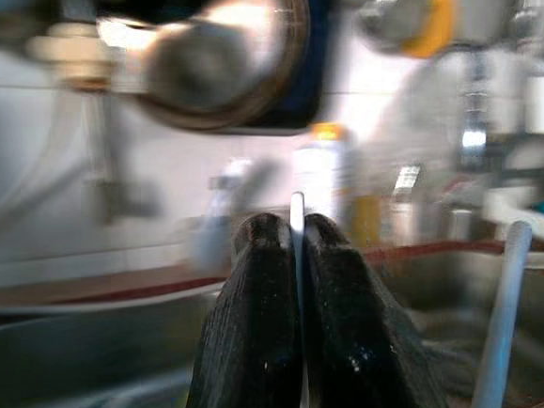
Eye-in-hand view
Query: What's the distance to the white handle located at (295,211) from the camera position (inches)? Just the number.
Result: 3.8
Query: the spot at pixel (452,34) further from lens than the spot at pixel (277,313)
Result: yes
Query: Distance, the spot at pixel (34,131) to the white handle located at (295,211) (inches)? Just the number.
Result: 20.6
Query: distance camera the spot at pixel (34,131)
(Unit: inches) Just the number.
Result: 19.5
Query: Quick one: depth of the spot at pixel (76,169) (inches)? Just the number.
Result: 20.7
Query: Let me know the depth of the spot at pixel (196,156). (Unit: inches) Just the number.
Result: 23.1
